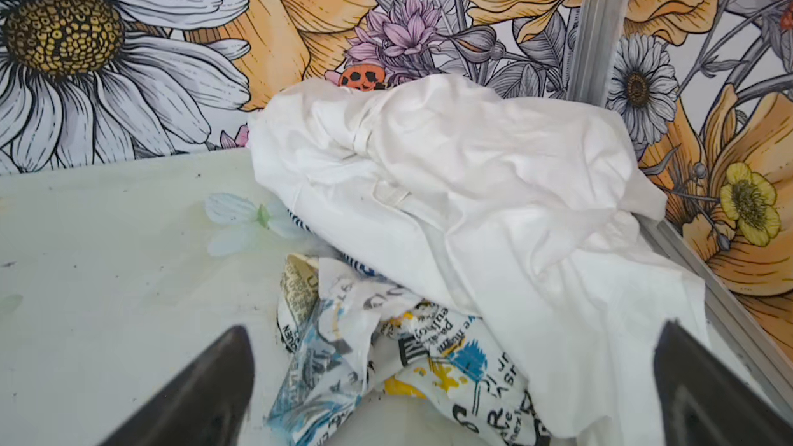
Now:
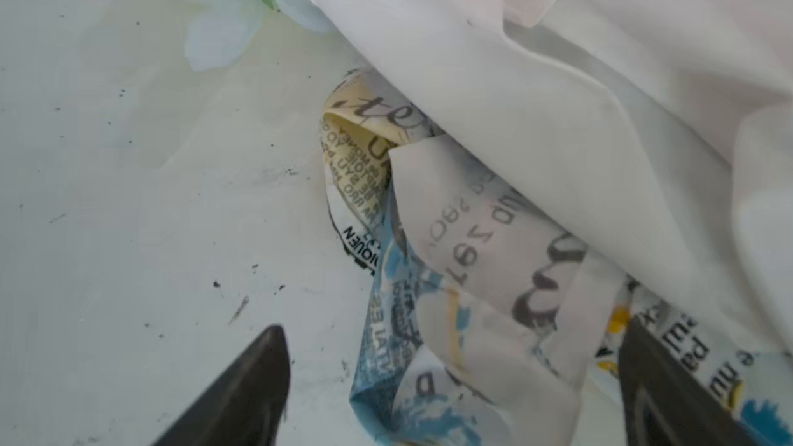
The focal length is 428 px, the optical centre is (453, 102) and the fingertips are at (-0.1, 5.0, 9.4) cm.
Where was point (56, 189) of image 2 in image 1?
[99, 319]
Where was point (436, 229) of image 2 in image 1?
[335, 281]
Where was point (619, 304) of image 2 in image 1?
[413, 309]
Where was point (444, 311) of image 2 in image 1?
[332, 312]
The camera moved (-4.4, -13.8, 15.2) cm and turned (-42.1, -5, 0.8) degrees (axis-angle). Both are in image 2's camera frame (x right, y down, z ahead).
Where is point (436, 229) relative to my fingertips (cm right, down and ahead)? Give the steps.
In image 1: (335, 281)
Lens distortion: small
With the camera's turn undone = (335, 281) rotated by (42.1, 5, -0.8) degrees = (378, -48)
Shift in y = -48 − 229 = -277 px
Pixels from centre = -48 − 102 = -150 px
Depth = (focal length × move down − pixels from centre × move ahead) ÷ shift = (428 × (-13.8) − (-150) × 15.2) ÷ (-277) = (-5906.4 − (-2280)) ÷ (-277) = -3626.4 ÷ (-277) = 13.1 cm
Right of the camera ≈ -0.5 cm
Down from the camera ≈ 3.6 cm
Offset = (right, down, depth) − fingertips = (-0.5, 3.6, 13.1) − (-0.1, 5.0, 9.4) = (-0.4, -1.4, 3.7) cm
Between the fingers? no
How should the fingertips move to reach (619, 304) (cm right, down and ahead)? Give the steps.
In image 1: (413, 309)
Lens distortion: small
With the camera's turn undone = (413, 309) rotated by (42.1, 5, -0.8) degrees = (454, -23)
Shift in y = -23 − 304 = -327 px
Pixels from centre = -23 − 102 = -125 px
Depth = (focal length × move down − pixels from centre × move ahead) ÷ shift = (428 × (-13.8) − (-125) × 15.2) ÷ (-327) = (-5906.4 − (-1900)) ÷ (-327) = -4006.4 ÷ (-327) = 12.3 cm
Right of the camera ≈ 4.8 cm
Down from the camera ≈ 5.4 cm
Offset = (right, down, depth) − fingertips = (4.8, 5.4, 12.3) − (-0.1, 5.0, 9.4) = (4.9, 0.4, 2.9) cm
Between the fingers? no
